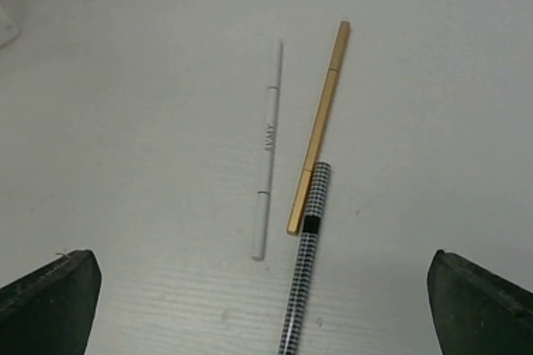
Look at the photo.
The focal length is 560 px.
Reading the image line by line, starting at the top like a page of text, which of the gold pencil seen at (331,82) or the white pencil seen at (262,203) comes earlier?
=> the gold pencil
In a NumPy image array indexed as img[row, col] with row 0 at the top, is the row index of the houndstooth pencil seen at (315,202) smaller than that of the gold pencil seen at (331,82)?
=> no
